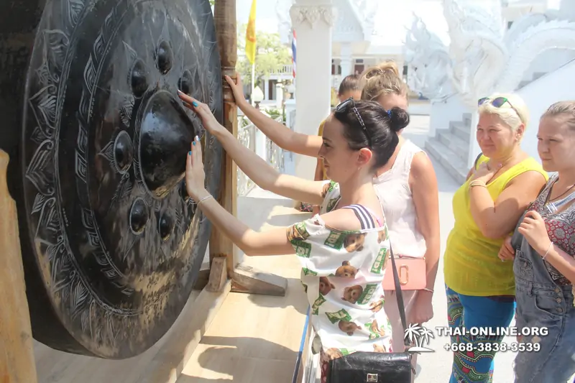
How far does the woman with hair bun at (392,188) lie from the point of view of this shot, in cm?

246.9 centimeters

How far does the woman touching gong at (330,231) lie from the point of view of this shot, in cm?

197.5 centimeters

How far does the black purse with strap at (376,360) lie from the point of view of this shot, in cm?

207.0 centimeters

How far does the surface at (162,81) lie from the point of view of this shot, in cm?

210.5 centimeters

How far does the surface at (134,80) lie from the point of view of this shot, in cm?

193.2 centimeters

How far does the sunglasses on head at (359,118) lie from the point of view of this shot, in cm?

202.7 centimeters

